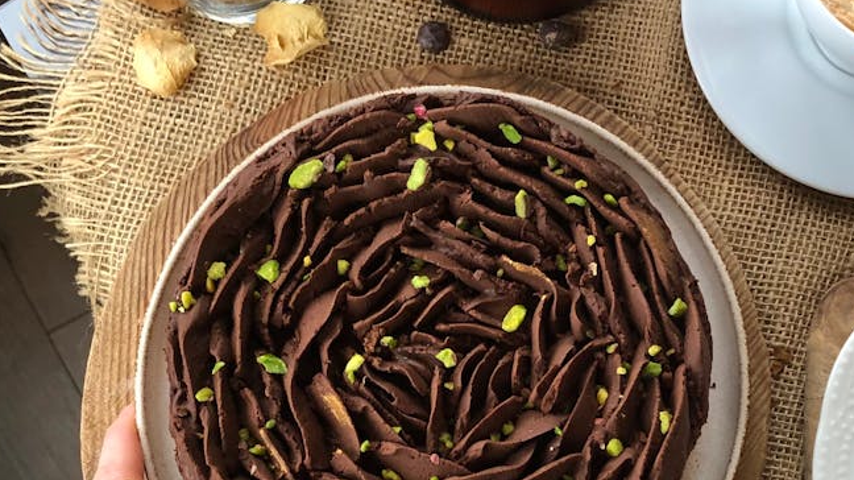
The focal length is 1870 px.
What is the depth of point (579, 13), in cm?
88.6
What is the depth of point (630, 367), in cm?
74.7
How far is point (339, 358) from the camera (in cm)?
75.8
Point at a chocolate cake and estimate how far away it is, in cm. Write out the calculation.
Position in the image: (436, 363)
Edge pixels: (179, 288), (693, 442)
Span in the image = sqrt((693 - 179)^2 + (442 - 288)^2) = 537 px
Real span: about 21.6 cm
Distance from the camera = focal length * real span / span in the image = 1870 * 21.6 / 537 = 75.2 cm
